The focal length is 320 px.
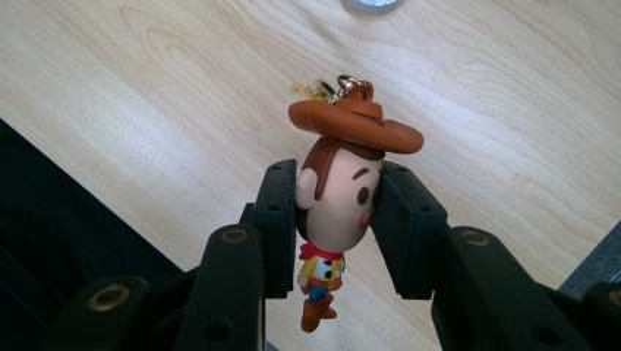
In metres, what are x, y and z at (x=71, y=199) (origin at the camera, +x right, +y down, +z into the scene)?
(-0.248, 0.025, 0.328)

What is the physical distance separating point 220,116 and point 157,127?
0.055 m

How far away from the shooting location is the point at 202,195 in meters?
0.269

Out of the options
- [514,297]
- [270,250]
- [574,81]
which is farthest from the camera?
[574,81]

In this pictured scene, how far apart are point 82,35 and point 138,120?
0.086m

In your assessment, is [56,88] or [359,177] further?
[56,88]

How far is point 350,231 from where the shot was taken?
0.297ft

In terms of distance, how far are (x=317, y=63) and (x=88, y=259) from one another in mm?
308

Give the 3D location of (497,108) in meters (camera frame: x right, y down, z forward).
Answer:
(0.154, -0.055, 0.260)

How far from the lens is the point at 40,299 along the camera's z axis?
32.9 centimetres

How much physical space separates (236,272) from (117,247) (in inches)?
13.07

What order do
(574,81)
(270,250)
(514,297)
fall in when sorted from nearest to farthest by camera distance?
(514,297) → (270,250) → (574,81)

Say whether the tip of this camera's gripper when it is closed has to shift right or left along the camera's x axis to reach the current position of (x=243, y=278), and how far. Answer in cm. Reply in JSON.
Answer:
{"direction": "left", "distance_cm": 2.1}

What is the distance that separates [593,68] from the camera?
257 mm

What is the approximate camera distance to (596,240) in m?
0.263

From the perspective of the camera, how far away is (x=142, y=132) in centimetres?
26.8

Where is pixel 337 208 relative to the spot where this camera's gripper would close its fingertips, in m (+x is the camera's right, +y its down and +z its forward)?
(-0.001, 0.003, -0.024)

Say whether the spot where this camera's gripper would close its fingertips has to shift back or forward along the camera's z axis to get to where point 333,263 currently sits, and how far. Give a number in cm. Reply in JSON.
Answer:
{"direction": "back", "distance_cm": 2.0}

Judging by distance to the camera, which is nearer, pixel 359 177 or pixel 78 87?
pixel 359 177

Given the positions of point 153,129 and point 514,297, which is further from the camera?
point 153,129

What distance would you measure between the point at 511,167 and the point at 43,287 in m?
0.468

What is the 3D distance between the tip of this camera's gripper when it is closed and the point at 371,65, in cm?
18.2

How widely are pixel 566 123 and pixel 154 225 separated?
1.161 ft

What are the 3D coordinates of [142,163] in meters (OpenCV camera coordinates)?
(-0.142, -0.010, 0.269)

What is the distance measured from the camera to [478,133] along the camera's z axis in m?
0.261

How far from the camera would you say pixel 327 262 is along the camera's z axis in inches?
3.62

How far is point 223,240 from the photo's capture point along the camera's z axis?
0.230 ft
